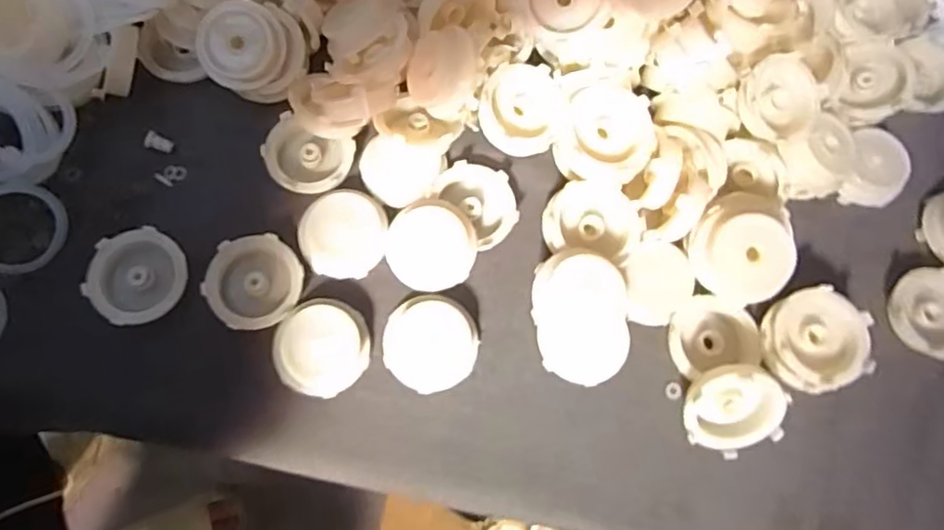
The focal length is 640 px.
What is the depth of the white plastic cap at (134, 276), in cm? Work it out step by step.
Endpoints: (81, 283), (187, 282)
Actual size ≈ 6.2 cm
Size in pixels = sqrt((187 - 81)^2 + (283 - 282)^2) = 106 px
Distance = focal length * actual size / size in pixels = 640 * 6.2 / 106 = 37.4 cm
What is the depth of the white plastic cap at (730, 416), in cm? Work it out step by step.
Endpoints: (682, 408), (788, 407)
Actual size ≈ 5.9 cm
Size in pixels = sqrt((788 - 682)^2 + (408 - 407)^2) = 106 px
Distance = focal length * actual size / size in pixels = 640 * 5.9 / 106 = 35.6 cm
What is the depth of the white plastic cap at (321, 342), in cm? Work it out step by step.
Endpoints: (321, 298), (321, 399)
Actual size ≈ 5.8 cm
Size in pixels = 399 - 298 = 101 px
Distance = focal length * actual size / size in pixels = 640 * 5.8 / 101 = 36.8 cm
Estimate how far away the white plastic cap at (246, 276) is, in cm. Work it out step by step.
Endpoints: (201, 282), (303, 282)
Actual size ≈ 6.1 cm
Size in pixels = 303 - 201 = 102 px
Distance = focal length * actual size / size in pixels = 640 * 6.1 / 102 = 38.3 cm
